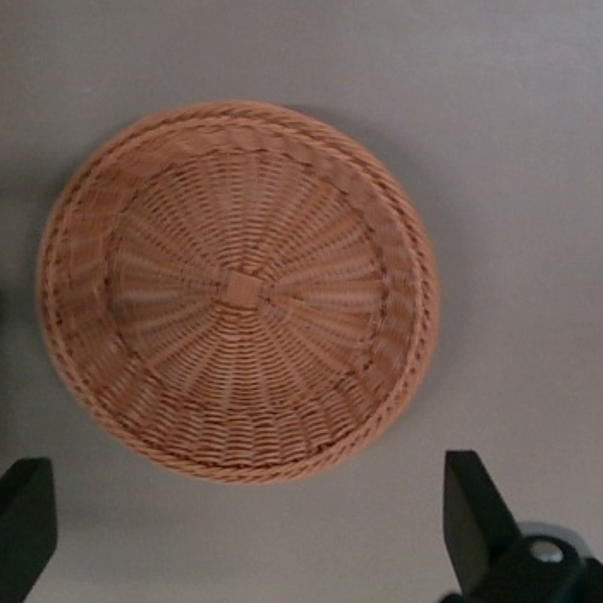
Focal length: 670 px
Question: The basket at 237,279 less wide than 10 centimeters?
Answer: no

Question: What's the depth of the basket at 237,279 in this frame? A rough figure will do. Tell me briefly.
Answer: Estimated at 52 centimeters.

